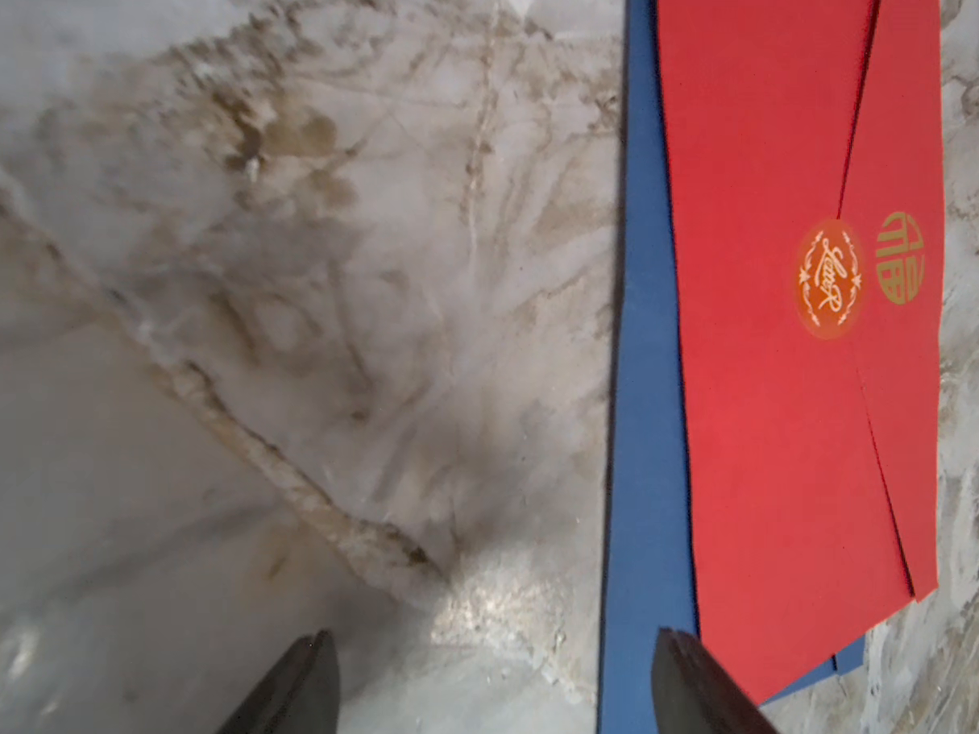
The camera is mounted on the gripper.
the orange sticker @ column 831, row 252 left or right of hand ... right
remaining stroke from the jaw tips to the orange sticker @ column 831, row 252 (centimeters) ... 8.7
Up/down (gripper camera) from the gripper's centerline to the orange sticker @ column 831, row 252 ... up
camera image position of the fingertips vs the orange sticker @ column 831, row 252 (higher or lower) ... lower
